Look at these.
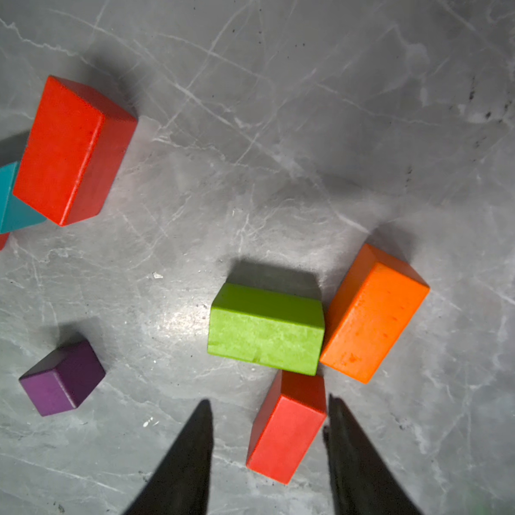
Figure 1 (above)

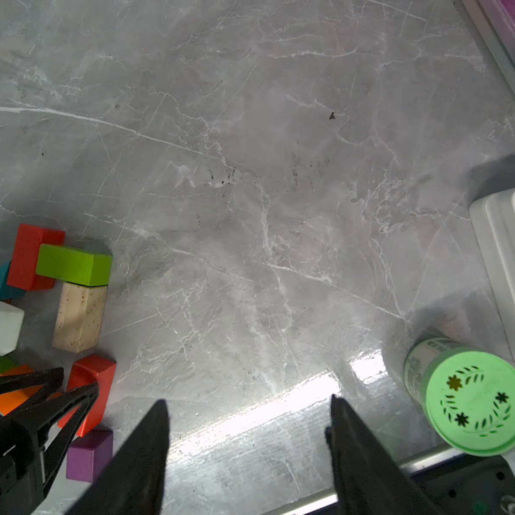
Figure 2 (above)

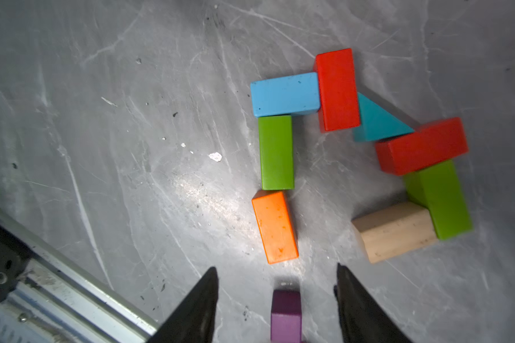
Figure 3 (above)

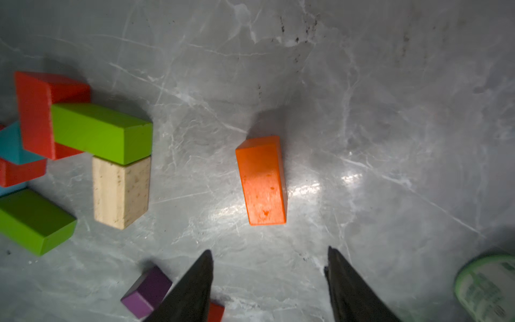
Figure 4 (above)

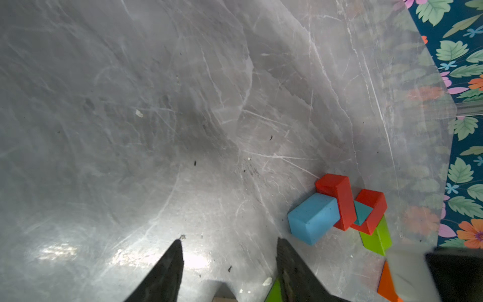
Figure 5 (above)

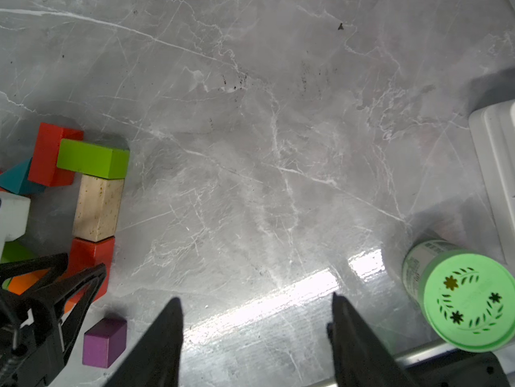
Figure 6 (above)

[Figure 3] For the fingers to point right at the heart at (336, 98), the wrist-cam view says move up.
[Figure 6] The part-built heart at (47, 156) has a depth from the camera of 29 centimetres.
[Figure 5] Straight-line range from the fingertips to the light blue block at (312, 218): 12 centimetres.
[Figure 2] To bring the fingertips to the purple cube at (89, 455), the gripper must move 14 centimetres left, 20 centimetres down and 10 centimetres forward.
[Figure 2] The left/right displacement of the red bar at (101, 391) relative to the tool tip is 14 centimetres left.
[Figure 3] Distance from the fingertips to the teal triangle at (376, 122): 14 centimetres.
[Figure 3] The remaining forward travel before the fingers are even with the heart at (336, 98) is 10 centimetres.
